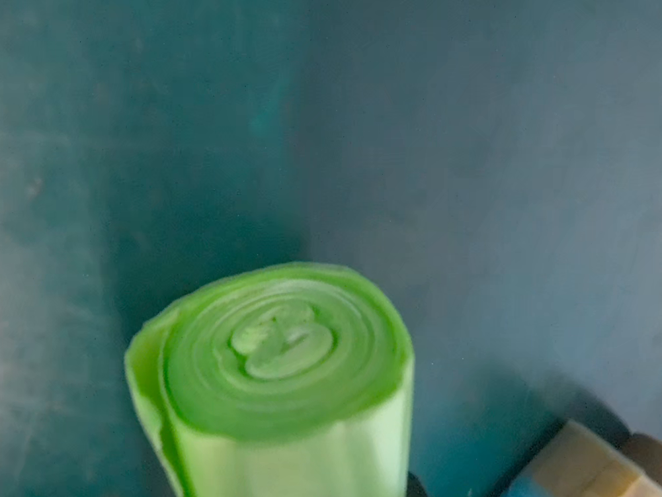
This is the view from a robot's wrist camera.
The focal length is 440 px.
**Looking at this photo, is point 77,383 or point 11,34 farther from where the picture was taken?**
From the camera's viewpoint, the farther of point 77,383 and point 11,34 is point 77,383.

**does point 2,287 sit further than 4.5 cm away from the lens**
yep

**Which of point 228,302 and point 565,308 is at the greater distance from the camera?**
Of point 228,302 and point 565,308, the one with the larger depth is point 565,308.

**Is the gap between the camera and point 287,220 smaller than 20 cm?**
yep

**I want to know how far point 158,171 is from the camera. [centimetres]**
The camera sees point 158,171 at a depth of 7.4 cm.

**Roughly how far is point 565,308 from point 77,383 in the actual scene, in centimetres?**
A straight line from point 565,308 to point 77,383 would be 13.9 cm long.

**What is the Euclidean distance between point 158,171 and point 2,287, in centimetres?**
A straight line from point 158,171 to point 2,287 would be 3.1 cm long.

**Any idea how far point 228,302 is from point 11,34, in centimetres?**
The straight-line distance between point 228,302 and point 11,34 is 5.0 cm.

